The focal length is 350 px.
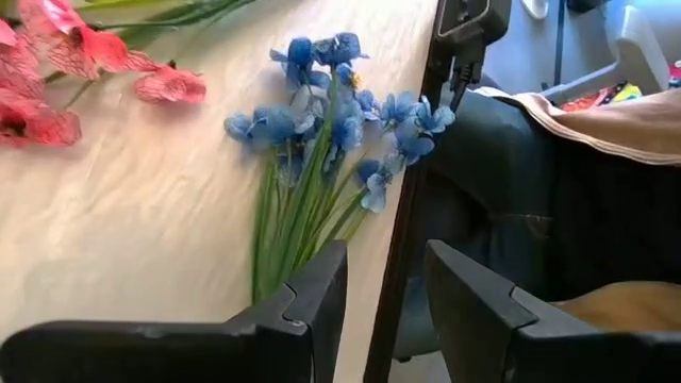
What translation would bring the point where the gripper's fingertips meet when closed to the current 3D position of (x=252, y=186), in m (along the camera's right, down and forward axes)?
(-0.060, -0.023, 0.080)

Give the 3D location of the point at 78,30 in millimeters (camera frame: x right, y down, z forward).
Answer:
(-106, -66, 136)

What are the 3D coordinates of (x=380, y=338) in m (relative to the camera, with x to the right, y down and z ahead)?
(0.025, 0.096, 0.230)

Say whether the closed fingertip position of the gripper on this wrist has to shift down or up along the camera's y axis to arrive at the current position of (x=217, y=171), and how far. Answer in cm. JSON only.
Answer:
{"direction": "up", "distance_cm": 3.1}

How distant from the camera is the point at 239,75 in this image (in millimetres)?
191

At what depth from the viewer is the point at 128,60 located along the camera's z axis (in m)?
0.15

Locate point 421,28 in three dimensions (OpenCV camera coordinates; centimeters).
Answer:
(6.3, -13.4, 27.6)

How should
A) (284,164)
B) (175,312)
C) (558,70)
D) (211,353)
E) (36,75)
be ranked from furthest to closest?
(558,70) > (284,164) > (175,312) > (36,75) > (211,353)

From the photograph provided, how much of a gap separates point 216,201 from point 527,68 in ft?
8.22

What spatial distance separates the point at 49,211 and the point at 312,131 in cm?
13.0

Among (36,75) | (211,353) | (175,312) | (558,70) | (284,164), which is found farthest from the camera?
(558,70)

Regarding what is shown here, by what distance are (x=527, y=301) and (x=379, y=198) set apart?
16.8 centimetres

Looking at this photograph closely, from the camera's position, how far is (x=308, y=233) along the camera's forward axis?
20.4 cm

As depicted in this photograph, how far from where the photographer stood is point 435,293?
9.1cm

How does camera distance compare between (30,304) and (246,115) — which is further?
(246,115)

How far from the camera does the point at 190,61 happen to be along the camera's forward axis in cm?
17.8

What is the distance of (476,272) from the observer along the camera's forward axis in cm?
7.9

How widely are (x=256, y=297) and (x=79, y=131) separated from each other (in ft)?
0.44

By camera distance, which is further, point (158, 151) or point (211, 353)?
point (158, 151)

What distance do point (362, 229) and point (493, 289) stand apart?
0.16m

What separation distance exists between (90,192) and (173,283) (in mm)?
55

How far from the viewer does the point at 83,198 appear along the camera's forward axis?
149 mm

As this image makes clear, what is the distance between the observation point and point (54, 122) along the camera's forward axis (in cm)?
13.7

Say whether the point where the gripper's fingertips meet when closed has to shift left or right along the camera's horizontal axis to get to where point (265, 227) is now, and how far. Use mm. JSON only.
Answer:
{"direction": "left", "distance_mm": 53}

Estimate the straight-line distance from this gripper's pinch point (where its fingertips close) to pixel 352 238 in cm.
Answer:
11.5

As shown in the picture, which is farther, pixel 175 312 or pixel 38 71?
pixel 175 312

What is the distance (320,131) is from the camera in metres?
0.21
